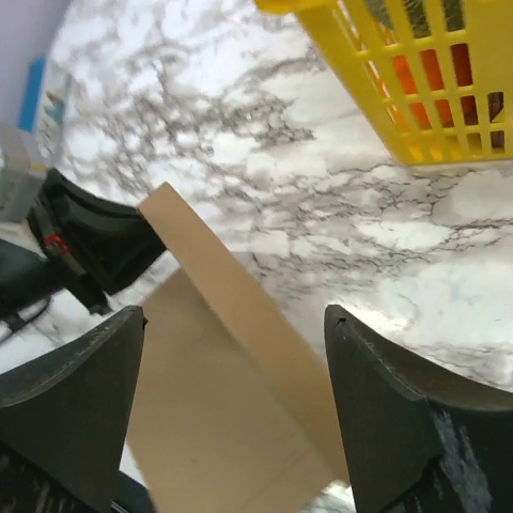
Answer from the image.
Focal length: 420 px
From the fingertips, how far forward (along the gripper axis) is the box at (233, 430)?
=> That'd be 40 mm.
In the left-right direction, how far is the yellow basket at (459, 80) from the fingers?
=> That's 130 mm to the right.
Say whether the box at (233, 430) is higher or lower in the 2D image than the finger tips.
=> The box at (233, 430) is lower in the 2D image.
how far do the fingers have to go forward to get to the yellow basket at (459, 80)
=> 155 mm more.
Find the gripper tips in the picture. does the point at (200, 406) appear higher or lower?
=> In the picture, the point at (200, 406) appears lower than the gripper tips.
